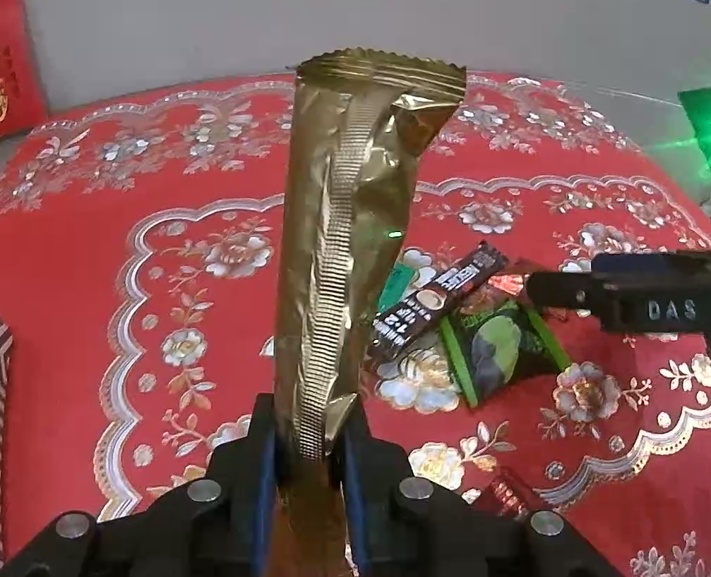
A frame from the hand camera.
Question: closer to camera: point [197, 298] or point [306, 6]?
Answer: Point [197, 298].

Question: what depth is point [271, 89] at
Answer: 50.3 centimeters.

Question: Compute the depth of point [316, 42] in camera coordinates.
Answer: 53.6 centimeters.

